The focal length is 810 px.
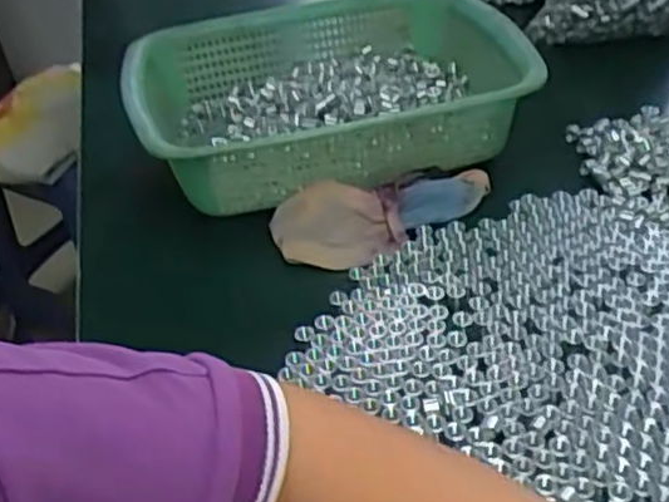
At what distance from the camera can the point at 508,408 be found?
1.461 feet

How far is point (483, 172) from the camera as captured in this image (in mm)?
611

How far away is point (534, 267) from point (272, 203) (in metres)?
0.191

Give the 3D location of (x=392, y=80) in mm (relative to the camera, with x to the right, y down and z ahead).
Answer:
(50, -148, 703)

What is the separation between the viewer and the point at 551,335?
48.7cm

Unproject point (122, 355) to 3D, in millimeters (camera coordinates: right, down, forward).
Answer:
(-77, 38, 298)

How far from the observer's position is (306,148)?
583 millimetres

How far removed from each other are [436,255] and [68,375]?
1.074ft

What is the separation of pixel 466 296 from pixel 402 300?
0.041m

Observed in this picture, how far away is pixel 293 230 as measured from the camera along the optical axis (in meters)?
0.573

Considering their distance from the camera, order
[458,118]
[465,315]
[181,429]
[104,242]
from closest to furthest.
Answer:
[181,429], [465,315], [458,118], [104,242]

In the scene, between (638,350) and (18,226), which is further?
(18,226)

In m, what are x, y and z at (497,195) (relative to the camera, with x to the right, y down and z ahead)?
(0.123, -0.042, 0.606)

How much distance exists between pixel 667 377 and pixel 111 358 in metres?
0.312

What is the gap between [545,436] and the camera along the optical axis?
43.0cm

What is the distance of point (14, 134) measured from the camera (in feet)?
4.814

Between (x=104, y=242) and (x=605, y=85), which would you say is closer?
(x=605, y=85)

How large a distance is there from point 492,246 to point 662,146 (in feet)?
0.540

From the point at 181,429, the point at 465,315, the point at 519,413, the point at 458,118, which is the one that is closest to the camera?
the point at 181,429

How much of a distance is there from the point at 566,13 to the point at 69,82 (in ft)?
3.248

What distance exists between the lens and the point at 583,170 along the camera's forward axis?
623 millimetres

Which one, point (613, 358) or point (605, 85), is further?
point (605, 85)

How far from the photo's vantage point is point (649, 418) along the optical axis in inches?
16.96
